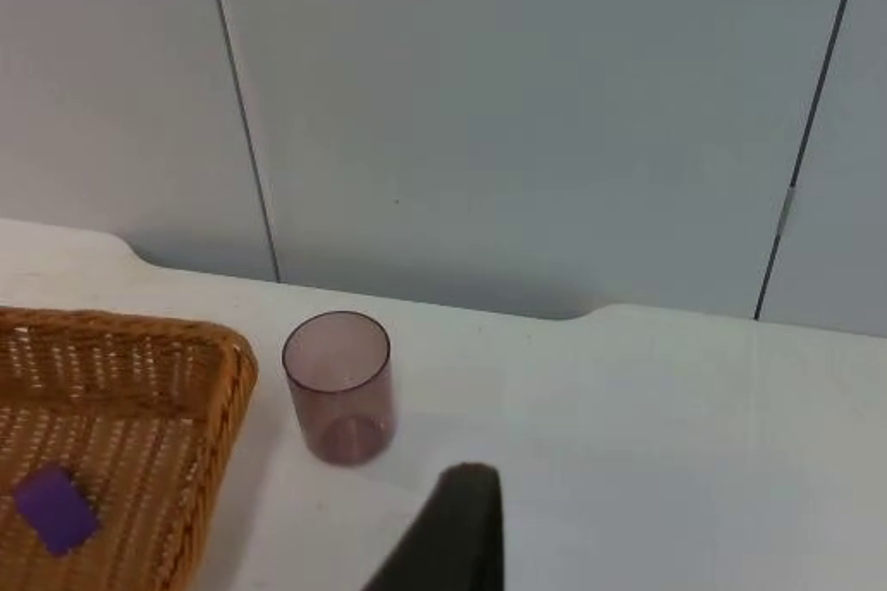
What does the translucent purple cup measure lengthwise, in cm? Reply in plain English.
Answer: Around 10.0 centimetres long.
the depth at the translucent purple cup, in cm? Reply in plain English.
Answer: Depth: 69.9 centimetres.
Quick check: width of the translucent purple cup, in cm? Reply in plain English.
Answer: Just about 6.2 centimetres.
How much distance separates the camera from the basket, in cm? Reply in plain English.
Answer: Roughly 71.5 centimetres.
